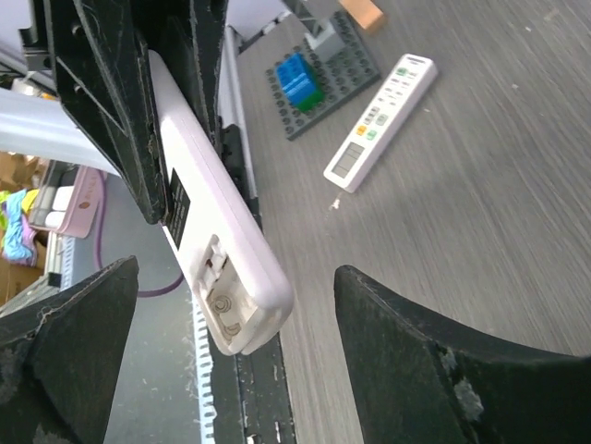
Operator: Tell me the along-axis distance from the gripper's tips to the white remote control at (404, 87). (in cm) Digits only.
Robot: 27.0
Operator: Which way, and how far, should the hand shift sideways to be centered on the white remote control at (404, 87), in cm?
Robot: right by 16.2
